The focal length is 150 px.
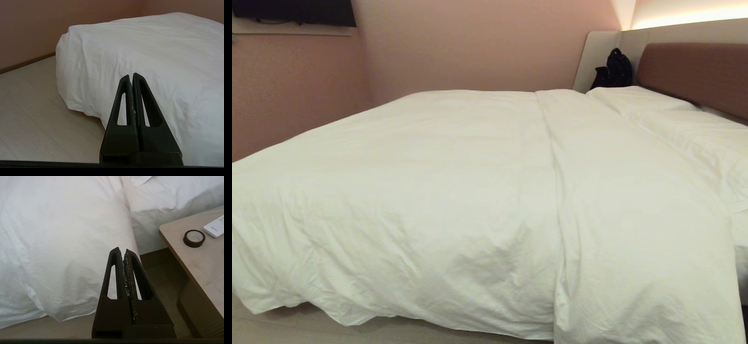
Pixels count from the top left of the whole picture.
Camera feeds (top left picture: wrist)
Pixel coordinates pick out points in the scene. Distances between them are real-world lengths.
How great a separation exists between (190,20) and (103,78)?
1276 mm

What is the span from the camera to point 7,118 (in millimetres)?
1053

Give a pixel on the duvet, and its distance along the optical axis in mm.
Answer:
(178, 70), 692 mm

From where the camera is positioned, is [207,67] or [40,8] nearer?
[207,67]

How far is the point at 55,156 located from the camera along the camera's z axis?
903mm

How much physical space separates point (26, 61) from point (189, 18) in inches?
67.76

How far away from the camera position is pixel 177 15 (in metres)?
1.61

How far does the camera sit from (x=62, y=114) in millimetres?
1146

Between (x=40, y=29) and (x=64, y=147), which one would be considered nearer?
(x=64, y=147)

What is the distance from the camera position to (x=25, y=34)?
1.39 metres

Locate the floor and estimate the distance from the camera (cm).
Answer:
(15, 112), 110.4 cm

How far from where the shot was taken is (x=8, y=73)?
4.601 ft

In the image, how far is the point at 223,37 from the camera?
4.039 ft

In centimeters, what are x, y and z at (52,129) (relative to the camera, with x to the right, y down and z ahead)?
(-40.2, 30.3, 104.2)

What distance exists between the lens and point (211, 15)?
2292 mm

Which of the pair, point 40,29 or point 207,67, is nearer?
point 207,67

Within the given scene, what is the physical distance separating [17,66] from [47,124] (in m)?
0.74

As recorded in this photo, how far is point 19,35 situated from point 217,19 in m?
2.65

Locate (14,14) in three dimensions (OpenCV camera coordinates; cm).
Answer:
(-77.0, -55.0, 124.1)
